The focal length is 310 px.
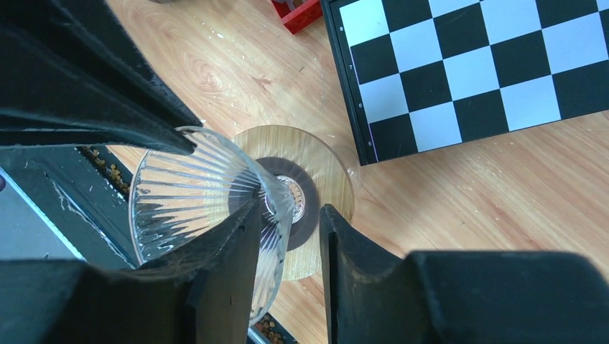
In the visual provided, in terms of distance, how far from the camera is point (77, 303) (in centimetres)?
3.7

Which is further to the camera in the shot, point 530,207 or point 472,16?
point 530,207

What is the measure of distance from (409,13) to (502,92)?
10.0cm

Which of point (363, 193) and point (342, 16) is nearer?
point (342, 16)

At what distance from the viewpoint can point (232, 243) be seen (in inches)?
3.77

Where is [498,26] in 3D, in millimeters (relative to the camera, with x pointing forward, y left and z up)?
(241, -156, 114)

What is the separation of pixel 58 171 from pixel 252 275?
0.450 metres

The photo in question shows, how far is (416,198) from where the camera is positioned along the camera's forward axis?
308mm

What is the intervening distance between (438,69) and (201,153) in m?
0.207

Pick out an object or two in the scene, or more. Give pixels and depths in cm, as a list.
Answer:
- checkerboard (467, 72): 25.1 cm

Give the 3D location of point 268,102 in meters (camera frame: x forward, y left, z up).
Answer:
(0.341, 0.037, 0.075)

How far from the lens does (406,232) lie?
31.5 cm

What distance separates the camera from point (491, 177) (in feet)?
0.943

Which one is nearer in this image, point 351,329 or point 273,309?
point 351,329

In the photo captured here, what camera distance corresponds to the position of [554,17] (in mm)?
231

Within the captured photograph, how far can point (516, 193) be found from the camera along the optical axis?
28.3cm

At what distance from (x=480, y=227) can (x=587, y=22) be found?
18.2 centimetres

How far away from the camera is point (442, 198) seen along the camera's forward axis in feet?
0.989
